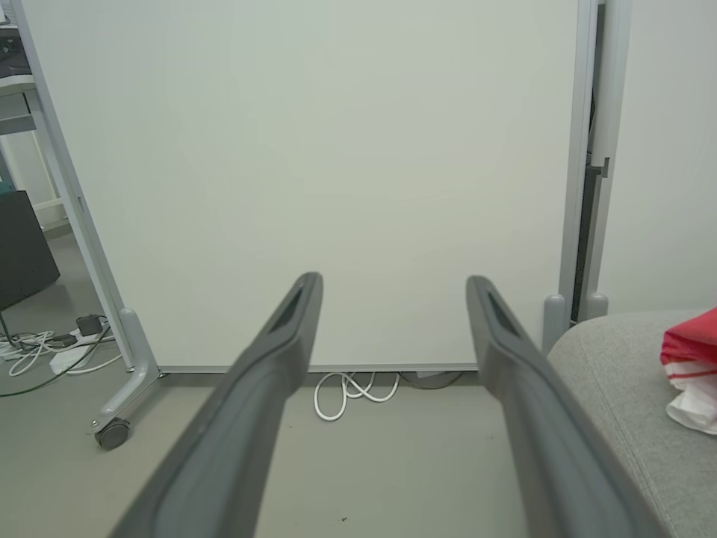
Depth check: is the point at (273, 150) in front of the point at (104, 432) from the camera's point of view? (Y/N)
Y.
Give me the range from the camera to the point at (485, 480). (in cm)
Close to 62.1 centimetres.
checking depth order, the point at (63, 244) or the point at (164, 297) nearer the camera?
The point at (164, 297) is closer to the camera.
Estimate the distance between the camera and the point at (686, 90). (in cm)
Somewhere near 51.0 centimetres.
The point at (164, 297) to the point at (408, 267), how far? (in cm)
About 56.4 centimetres apart.
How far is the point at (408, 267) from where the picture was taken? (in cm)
It's about 73.2 centimetres away.
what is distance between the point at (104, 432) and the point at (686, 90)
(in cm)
Straight line: 126.4 centimetres.
